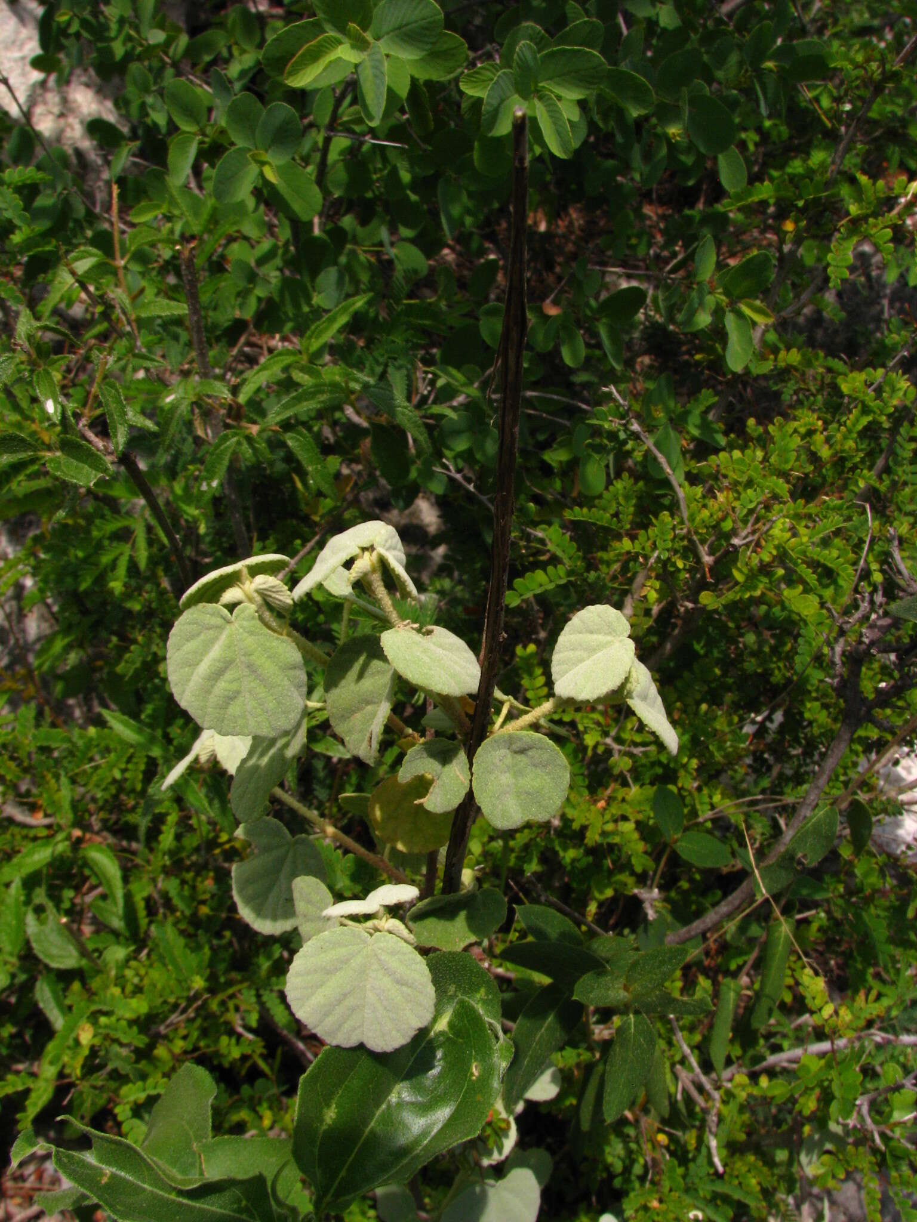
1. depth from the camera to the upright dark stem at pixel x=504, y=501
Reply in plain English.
Looking through the camera, the upright dark stem at pixel x=504, y=501 is about 29.2 cm away.
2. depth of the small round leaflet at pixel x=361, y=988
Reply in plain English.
Looking through the camera, the small round leaflet at pixel x=361, y=988 is about 32.8 cm away.
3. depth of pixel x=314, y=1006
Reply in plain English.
Looking through the camera, pixel x=314, y=1006 is about 32.5 cm away.
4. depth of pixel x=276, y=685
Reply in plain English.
Looking through the camera, pixel x=276, y=685 is about 31.4 cm away.
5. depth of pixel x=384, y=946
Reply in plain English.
Looking through the camera, pixel x=384, y=946 is about 33.3 cm away.
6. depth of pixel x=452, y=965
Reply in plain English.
Looking through the camera, pixel x=452, y=965 is about 37.8 cm away.
